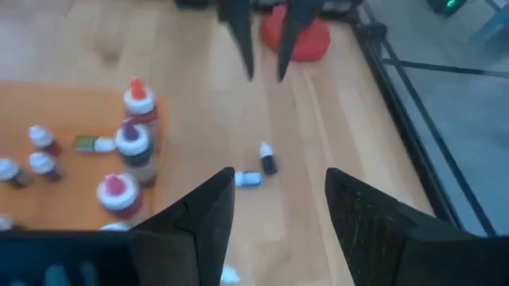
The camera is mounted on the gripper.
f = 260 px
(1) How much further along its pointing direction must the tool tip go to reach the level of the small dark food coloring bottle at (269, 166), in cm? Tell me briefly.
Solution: Estimated 22.2 centimeters.
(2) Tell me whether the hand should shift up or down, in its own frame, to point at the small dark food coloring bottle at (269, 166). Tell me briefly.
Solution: Move down.
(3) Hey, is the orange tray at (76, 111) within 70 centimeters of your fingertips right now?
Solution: yes
